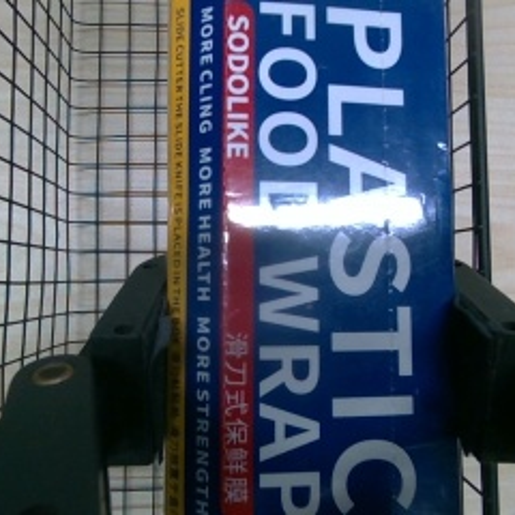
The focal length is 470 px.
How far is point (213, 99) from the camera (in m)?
0.068
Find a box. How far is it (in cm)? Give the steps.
Position in the image: (312, 230)
Opposite edges: (170, 257), (451, 257)
Size in pixels = 451 - 170 = 281 px
Physical size ≈ 4.3 cm
Depth = focal length · physical size / size in pixels = 470 · 4.3 / 281 = 7.2 cm
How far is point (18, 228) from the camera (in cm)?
20.9
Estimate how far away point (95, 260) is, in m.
0.209
